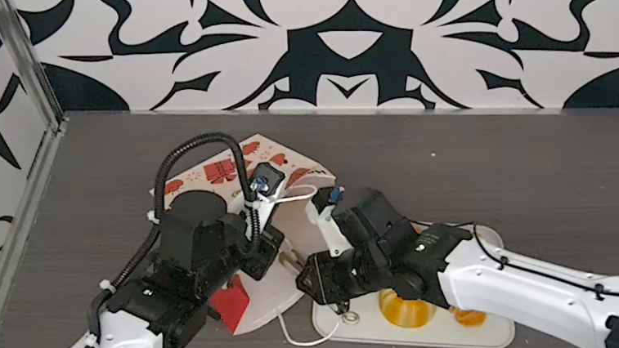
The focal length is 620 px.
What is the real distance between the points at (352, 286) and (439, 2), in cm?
58.0
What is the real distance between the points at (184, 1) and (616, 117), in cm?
87.2
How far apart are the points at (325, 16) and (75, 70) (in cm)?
50.1
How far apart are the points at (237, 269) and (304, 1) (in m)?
0.57
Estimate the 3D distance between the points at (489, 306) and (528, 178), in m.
0.62
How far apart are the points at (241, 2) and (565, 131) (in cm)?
68.7
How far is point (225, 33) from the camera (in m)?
1.14
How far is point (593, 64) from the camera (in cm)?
119.6
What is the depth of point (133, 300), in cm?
60.1
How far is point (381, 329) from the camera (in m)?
0.95
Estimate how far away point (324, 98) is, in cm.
125.5
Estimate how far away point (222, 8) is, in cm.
110.5
